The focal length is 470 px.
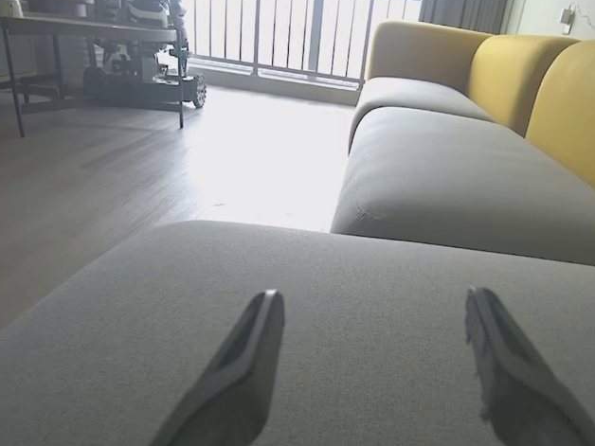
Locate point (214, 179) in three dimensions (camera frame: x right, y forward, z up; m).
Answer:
(-0.299, 1.781, 0.162)

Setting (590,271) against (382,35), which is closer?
(590,271)

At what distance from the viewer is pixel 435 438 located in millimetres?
272

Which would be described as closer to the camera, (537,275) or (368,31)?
(537,275)

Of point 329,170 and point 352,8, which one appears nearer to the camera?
point 329,170

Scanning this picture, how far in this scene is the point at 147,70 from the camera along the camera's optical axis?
9.054ft

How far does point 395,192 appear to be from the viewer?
763 millimetres

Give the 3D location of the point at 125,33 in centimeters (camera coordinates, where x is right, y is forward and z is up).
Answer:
(-69.8, 202.1, 78.1)

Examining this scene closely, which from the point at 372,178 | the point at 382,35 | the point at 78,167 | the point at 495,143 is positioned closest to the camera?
the point at 372,178

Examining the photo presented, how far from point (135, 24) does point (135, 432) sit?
266.2 centimetres

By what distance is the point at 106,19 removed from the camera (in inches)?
103.25

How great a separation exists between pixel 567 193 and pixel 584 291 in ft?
1.489

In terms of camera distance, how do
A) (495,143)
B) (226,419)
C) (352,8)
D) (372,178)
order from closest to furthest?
1. (226,419)
2. (372,178)
3. (495,143)
4. (352,8)

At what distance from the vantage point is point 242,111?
9.425ft

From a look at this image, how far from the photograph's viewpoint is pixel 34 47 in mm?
2523

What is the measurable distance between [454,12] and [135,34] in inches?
88.36

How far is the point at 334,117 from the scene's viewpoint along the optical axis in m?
2.904

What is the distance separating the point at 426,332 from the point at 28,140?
2071 mm

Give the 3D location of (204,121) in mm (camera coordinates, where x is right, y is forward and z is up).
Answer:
(-486, 2570, 541)

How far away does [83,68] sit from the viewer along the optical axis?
278.4 cm

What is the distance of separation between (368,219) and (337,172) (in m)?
1.276

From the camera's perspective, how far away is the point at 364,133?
1.241 meters

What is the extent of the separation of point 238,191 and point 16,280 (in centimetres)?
74.7
